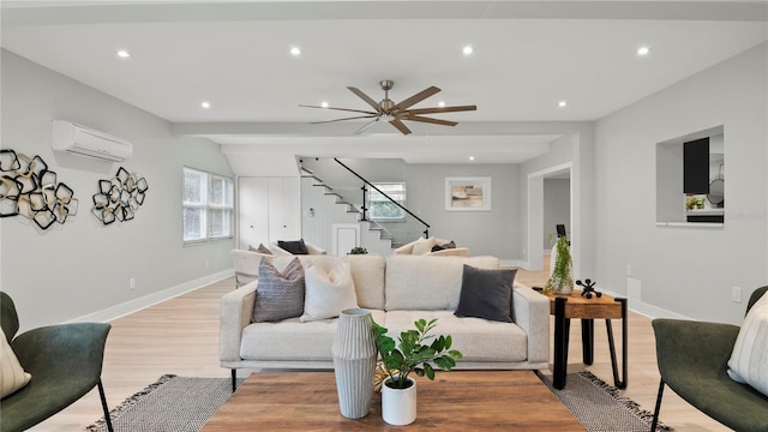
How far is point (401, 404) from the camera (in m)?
1.487
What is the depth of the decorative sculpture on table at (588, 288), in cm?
281.6
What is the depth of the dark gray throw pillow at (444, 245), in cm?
534.8
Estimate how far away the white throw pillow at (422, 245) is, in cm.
531.1
